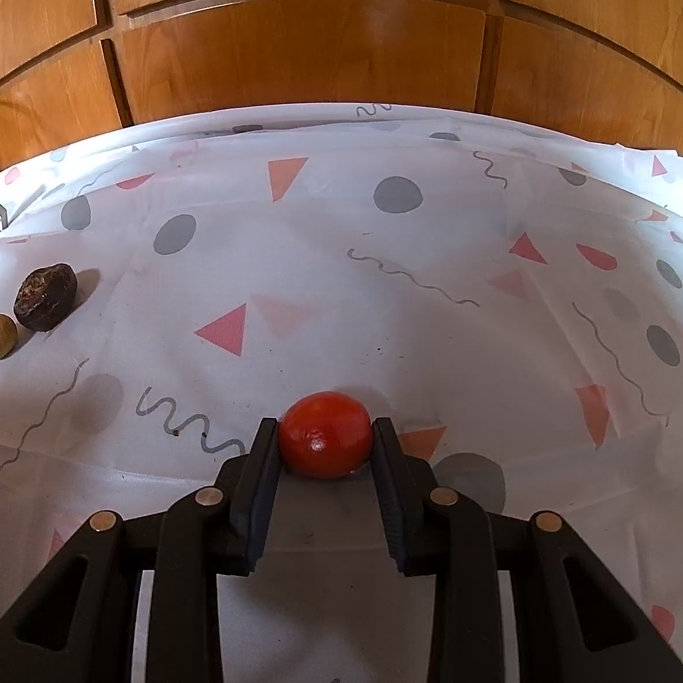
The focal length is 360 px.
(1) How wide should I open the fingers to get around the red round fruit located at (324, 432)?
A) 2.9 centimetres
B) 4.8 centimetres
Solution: A
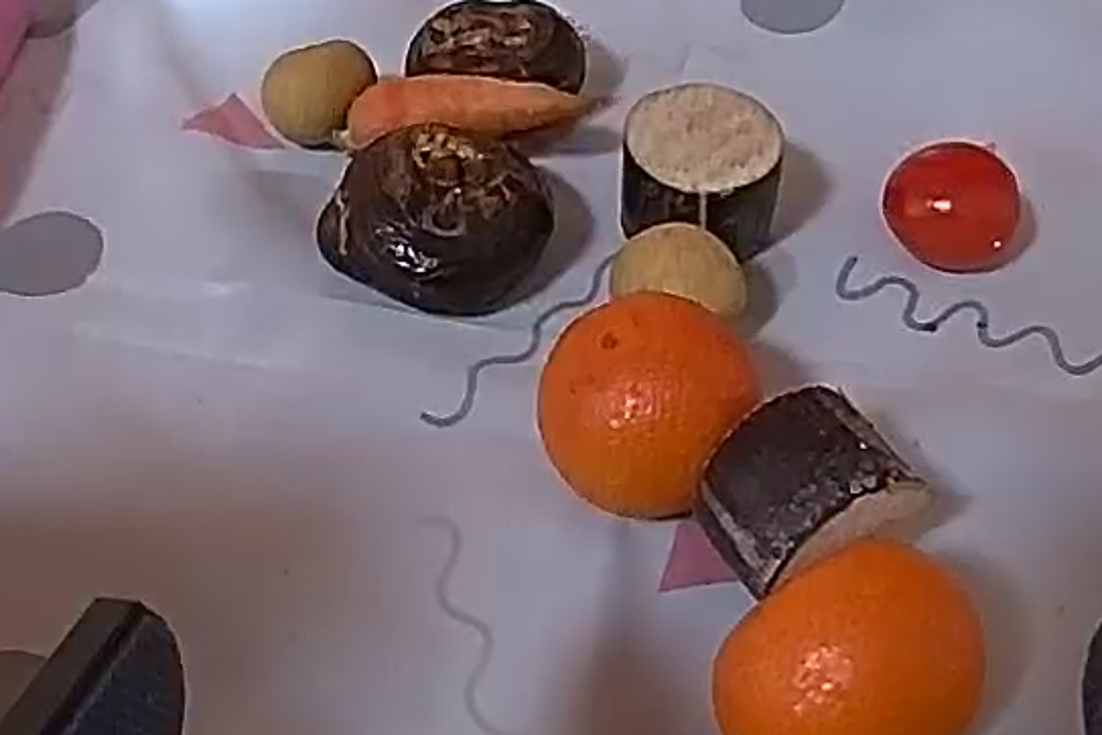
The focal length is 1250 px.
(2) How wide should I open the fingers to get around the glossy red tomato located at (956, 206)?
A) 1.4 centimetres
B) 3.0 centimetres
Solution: B
